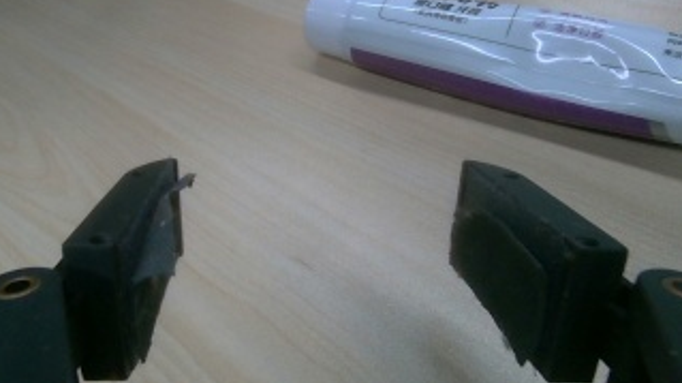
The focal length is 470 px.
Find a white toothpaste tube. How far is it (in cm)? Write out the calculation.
Pixel: (516, 52)
Opposite edges: (511, 110), (530, 9)
Span in the image = sqrt((530 - 511)**2 + (110 - 9)**2) = 103 px
Actual span ~ 3.4 cm
Depth = focal length * actual span / span in the image = 470 * 3.4 / 103 = 15.5 cm
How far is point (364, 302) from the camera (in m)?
0.140
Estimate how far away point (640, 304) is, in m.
0.062
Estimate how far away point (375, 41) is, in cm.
17.6
